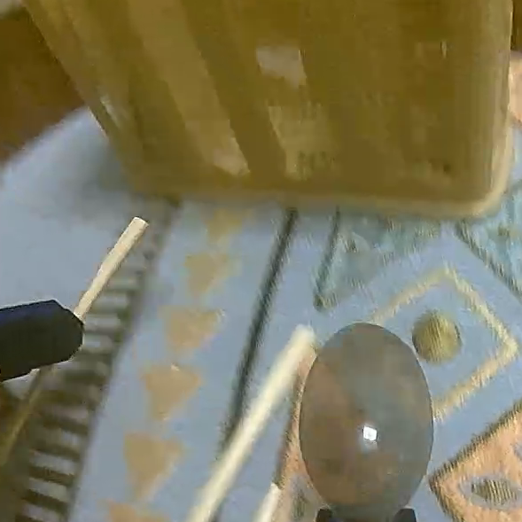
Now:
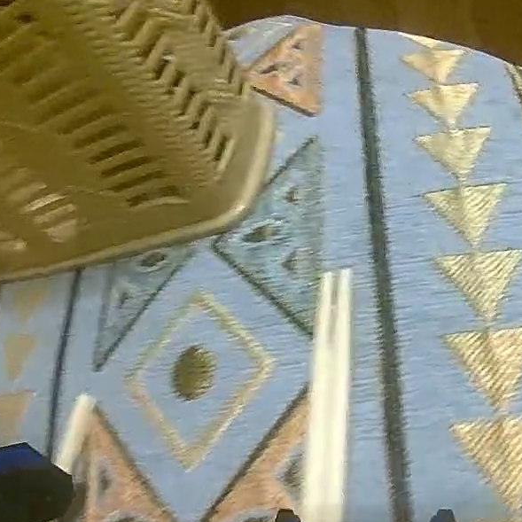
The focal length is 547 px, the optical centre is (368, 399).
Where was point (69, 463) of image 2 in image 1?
[277, 396]
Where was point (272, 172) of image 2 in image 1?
[513, 182]
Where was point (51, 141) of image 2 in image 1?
[364, 77]
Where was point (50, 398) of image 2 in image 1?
[251, 324]
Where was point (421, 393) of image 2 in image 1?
out of view
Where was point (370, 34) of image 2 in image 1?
out of view
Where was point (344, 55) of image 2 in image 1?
out of view
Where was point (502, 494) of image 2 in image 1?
out of view
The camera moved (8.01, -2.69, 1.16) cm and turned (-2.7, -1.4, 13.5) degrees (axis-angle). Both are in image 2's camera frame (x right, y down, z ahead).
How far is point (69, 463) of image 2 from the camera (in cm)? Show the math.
Match in image 1: (277, 396)
Lens distortion: too large to triangulate
Depth by eye ≈ 17.8 cm
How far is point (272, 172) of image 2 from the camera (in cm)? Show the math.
Match in image 1: (513, 182)
Lens distortion: too large to triangulate
Depth by eye ≈ 19.7 cm
